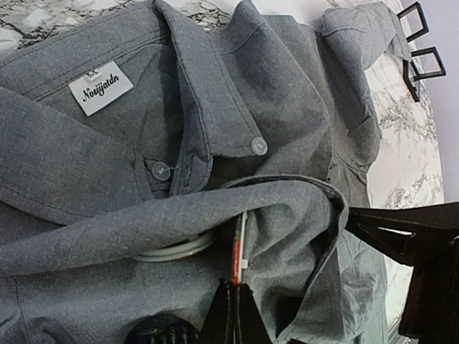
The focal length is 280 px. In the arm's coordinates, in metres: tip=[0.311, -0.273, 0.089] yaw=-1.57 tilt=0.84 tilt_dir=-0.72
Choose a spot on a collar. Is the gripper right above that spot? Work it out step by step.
Collar: pixel (36, 158)
Spot straight below the gripper: (169, 263)
Gap right in the image ≈ -0.068 m
Gap up in the image ≈ 0.051 m
Image right, in the arm's axes = (cos(yaw), sin(yaw)) = (cos(-1.57), sin(-1.57)) = (0.001, -1.000)
Image up, in the arm's axes = (-sin(yaw), cos(yaw)) = (1.000, 0.001)
Move = gap right · image right + gap up · image up = -0.068 · (0.001, -1.000) + 0.051 · (1.000, 0.001) = (0.051, 0.068) m
Goal = tip + move = (0.311, -0.273) + (0.051, 0.068) = (0.362, -0.205) m
Length of the move = √(0.051² + 0.068²) = 0.085 m
Lined up (within 0.02 m)? 0.085 ≥ 0.02, so no
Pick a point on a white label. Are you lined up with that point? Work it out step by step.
White label: pixel (94, 91)
Spot straight below the gripper: (169, 263)
Gap right in the image ≈ -0.041 m
Gap up in the image ≈ 0.094 m
Image right, in the arm's axes = (cos(yaw), sin(yaw)) = (cos(-1.57), sin(-1.57)) = (0.001, -1.000)
Image up, in the arm's axes = (-sin(yaw), cos(yaw)) = (1.000, 0.001)
Move = gap right · image right + gap up · image up = -0.041 · (0.001, -1.000) + 0.094 · (1.000, 0.001) = (0.094, 0.041) m
Goal = tip + move = (0.311, -0.273) + (0.094, 0.041) = (0.405, -0.232) m
Length of the move = √(0.094² + 0.041²) = 0.103 m
Lined up (within 0.02 m)? 0.103 ≥ 0.02, so no
